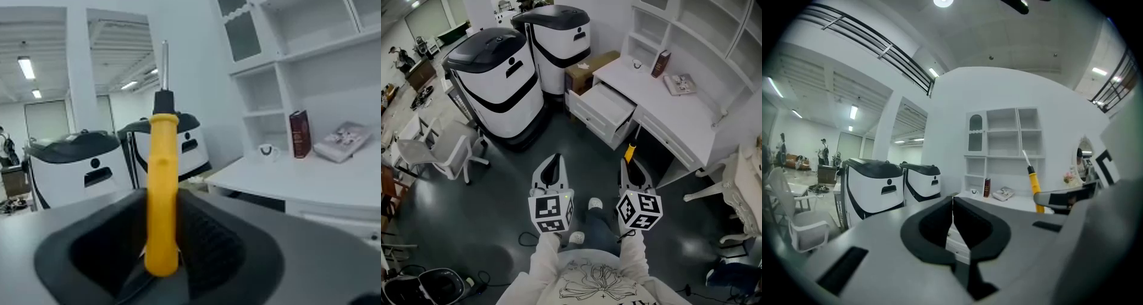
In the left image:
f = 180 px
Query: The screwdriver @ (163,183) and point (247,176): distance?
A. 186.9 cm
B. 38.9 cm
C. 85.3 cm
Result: C
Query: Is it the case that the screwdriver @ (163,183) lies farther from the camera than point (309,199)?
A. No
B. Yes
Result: A
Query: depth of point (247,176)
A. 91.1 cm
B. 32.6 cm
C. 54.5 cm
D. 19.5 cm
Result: A
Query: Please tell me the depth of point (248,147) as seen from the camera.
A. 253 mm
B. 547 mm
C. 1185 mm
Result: C
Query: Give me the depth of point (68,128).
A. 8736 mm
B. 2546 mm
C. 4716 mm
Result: C
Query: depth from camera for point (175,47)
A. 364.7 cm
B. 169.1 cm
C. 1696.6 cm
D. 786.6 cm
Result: B
